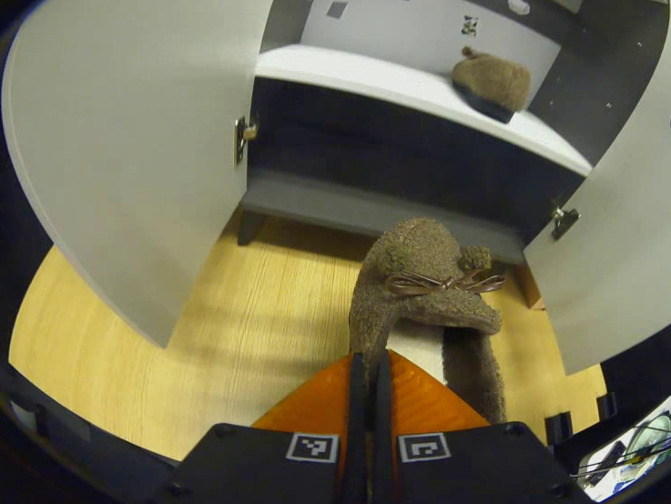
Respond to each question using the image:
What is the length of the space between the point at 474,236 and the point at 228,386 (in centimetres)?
43.9

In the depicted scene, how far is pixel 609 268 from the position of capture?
23.3cm

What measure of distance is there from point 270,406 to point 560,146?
0.56 m

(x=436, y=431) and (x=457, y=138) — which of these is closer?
(x=436, y=431)

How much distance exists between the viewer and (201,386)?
0.31m

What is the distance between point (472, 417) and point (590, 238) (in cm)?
35.0

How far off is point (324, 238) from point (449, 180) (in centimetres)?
27.1

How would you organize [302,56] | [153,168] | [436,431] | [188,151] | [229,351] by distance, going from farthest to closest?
[229,351] > [302,56] > [188,151] > [153,168] > [436,431]

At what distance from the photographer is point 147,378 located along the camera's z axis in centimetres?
29.9

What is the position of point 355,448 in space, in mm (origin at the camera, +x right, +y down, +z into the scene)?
(4, 67, 68)

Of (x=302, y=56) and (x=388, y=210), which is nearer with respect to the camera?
(x=302, y=56)

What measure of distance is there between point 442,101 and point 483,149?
14.08 inches

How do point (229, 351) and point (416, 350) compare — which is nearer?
point (416, 350)

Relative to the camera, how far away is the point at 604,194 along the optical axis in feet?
0.81

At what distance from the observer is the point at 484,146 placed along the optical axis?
527 mm

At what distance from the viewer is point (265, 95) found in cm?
34.0

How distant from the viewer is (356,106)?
50.8cm

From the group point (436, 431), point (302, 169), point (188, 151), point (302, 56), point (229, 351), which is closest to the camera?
point (436, 431)

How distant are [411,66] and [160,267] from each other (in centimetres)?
55.4

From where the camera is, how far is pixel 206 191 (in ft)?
0.85

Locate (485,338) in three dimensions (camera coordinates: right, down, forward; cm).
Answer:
(8.5, 5.9, 14.6)

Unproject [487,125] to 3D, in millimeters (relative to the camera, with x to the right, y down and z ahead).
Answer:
(160, -152, 252)

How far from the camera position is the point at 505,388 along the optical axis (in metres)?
0.37
